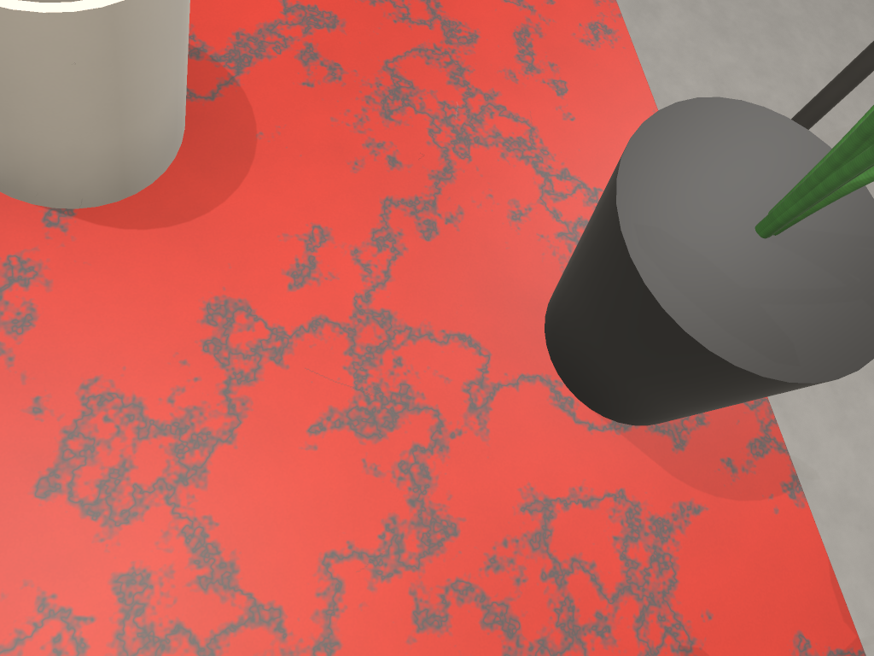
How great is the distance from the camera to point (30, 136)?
248mm

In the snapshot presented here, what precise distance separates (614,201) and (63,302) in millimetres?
172

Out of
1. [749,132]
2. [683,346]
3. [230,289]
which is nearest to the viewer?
[683,346]

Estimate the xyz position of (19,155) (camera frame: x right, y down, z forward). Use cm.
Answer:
(-12.4, -5.1, 25.6)

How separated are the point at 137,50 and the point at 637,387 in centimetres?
17.6

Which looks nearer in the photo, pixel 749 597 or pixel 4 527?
pixel 4 527

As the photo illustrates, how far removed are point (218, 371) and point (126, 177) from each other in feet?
0.230

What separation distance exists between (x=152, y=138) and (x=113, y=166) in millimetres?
15

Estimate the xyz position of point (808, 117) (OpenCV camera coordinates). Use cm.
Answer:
(50.6, -28.6, 117.4)

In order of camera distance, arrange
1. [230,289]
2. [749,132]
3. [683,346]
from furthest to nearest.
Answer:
[230,289], [749,132], [683,346]

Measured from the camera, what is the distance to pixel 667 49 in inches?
54.42

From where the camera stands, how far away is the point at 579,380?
299 millimetres

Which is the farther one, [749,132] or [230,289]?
[230,289]

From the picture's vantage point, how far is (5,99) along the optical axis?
233mm

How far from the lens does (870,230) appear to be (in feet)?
0.865

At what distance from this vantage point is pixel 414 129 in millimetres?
337

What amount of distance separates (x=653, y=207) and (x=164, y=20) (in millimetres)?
143

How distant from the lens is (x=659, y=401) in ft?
0.900

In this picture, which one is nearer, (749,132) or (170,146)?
(749,132)

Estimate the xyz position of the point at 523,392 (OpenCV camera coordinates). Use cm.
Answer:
(3.1, 2.3, 30.5)

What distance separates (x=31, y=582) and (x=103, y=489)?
0.031 metres

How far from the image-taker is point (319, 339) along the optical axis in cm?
29.1

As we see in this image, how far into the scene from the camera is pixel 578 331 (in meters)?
0.282
